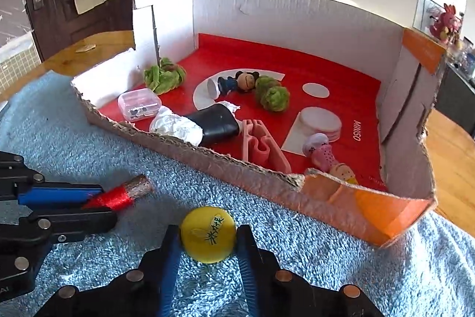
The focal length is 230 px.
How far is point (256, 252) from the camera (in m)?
0.09
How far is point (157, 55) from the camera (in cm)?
25.6
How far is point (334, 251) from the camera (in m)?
0.11
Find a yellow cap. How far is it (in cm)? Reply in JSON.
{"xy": [208, 239], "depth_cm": 11.1}
